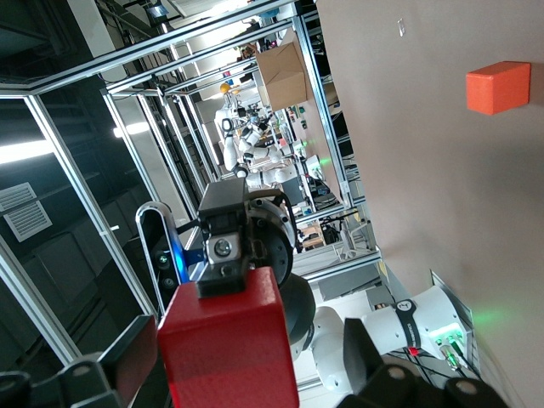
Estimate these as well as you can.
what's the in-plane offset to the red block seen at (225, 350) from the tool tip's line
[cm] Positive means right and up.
[-1.0, -0.1]
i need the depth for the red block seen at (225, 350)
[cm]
14.2
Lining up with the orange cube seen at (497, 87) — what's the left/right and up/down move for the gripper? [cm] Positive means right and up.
[28.3, 17.5]
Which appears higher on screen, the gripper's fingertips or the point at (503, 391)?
the gripper's fingertips
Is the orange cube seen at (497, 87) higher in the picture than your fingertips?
yes
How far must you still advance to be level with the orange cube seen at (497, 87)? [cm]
24.9
